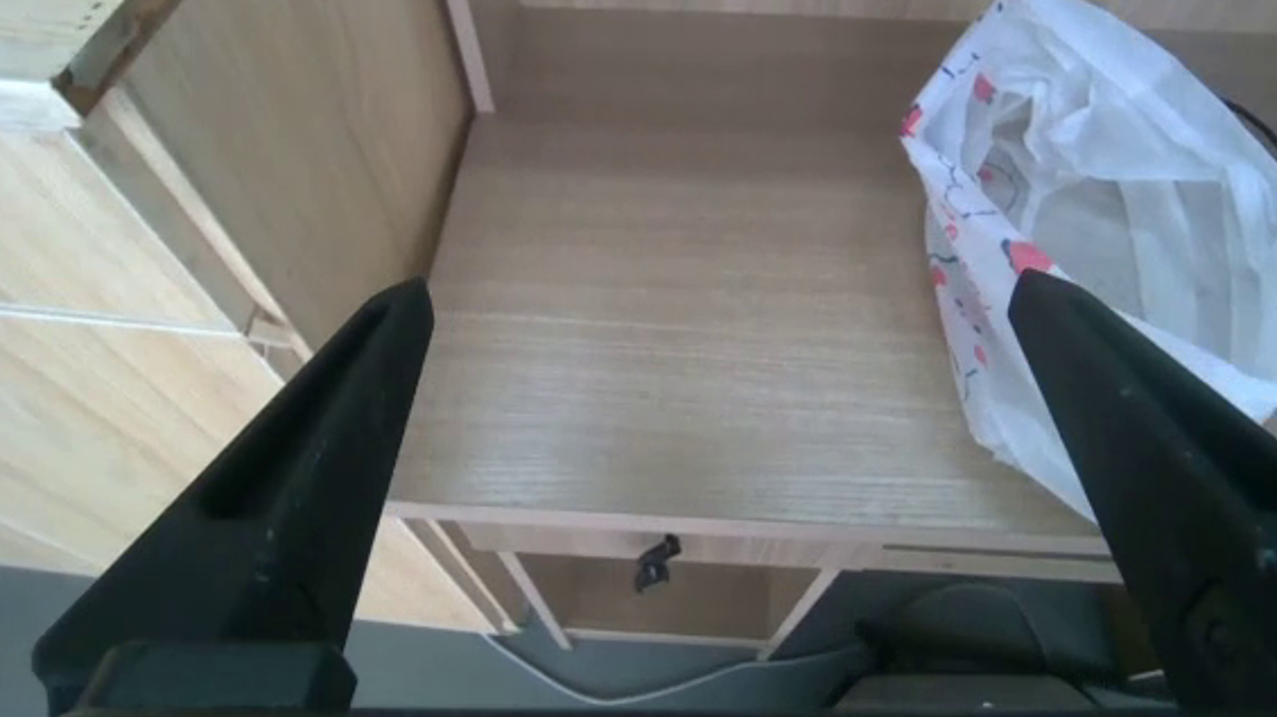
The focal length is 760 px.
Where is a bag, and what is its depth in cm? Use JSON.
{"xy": [1104, 182], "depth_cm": 54.1}
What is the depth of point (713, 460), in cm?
44.1
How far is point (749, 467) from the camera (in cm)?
43.8
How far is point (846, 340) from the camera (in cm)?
48.7
